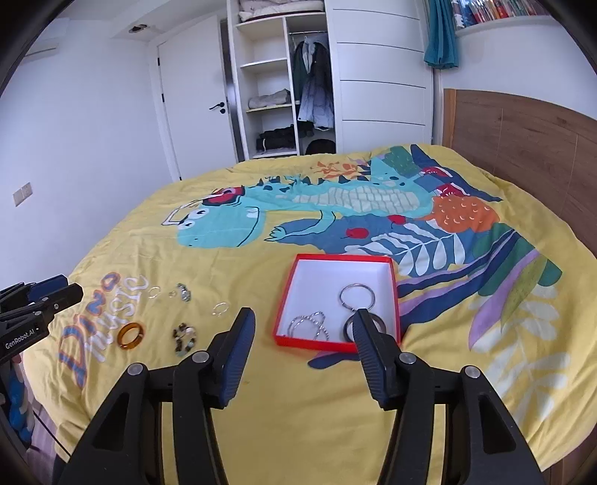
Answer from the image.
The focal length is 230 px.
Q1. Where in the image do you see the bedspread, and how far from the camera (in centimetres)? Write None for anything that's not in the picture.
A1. (x=261, y=392), 30.0 cm

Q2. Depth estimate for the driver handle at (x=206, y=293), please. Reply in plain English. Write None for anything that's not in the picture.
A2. None

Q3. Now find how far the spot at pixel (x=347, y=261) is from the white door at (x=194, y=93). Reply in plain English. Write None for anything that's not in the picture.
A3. The direct distance between the white door at (x=194, y=93) and the spot at pixel (x=347, y=261) works out to 220.6 cm.

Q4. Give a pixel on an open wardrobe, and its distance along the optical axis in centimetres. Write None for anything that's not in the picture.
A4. (x=284, y=93), 144.9 cm

